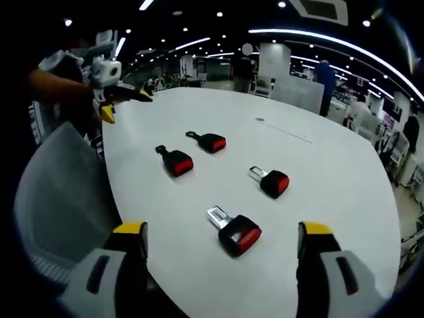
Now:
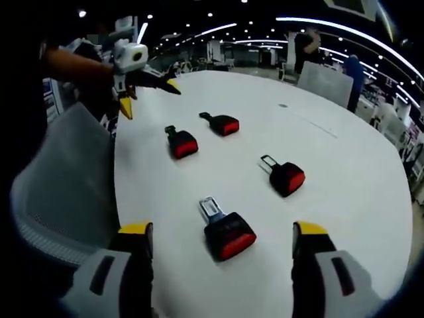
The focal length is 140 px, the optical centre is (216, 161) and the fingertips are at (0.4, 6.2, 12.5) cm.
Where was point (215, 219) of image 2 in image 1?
[225, 223]
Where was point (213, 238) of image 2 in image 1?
[227, 238]
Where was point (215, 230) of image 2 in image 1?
[227, 232]
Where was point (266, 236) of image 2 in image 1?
[268, 229]
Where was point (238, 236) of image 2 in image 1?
[247, 233]
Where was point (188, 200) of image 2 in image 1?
[195, 211]
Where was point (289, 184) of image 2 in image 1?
[277, 188]
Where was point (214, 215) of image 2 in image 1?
[223, 220]
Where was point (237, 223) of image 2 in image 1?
[244, 223]
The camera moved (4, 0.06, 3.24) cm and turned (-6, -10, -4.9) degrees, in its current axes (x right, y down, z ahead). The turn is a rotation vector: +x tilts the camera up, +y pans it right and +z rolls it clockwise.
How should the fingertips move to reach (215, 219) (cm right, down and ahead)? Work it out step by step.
Match in image 1: (225, 223)
Lens distortion: small
Corrected for the turn = (225, 223) rotated by (6, 10, 4.9) degrees = (244, 209)
Disparity in x = 244 - 215 = 29 px
Pixels from centre = 244 - 216 = 28 px
Depth = (focal length · move right - pixels from centre · move ahead) / disparity = (140 · 4 - 28 · 3.24) / 29 = (560 - 90.72) / 29 = 469.28 / 29 = 16.2 cm
Right of the camera ≈ -0.1 cm
Down from the camera ≈ 7.1 cm
From the fingertips = (right, down, depth) - fingertips = (-0.1, 7.1, 16.2) - (0.4, 6.2, 12.5) = (-0.5, 0.9, 3.7) cm
Is that point where the fingertips would close? no
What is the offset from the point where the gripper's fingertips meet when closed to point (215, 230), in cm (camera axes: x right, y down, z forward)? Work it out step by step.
Match in image 1: (227, 232)
Lens distortion: small
Corrected for the turn = (227, 232) rotated by (6, 10, 4.9) degrees = (246, 218)
Disparity in x = 246 - 215 = 31 px
Pixels from centre = 246 - 216 = 30 px
Depth = (focal length · move right - pixels from centre · move ahead) / disparity = (140 · 4 - 30 · 3.24) / 31 = (560 - 97.2) / 31 = 462.8 / 31 = 14.9 cm
Right of the camera ≈ -0.1 cm
Down from the camera ≈ 8.0 cm
From the fingertips = (right, down, depth) - fingertips = (-0.1, 8.0, 14.9) - (0.4, 6.2, 12.5) = (-0.5, 1.8, 2.4) cm
Is that point where the fingertips would close? no
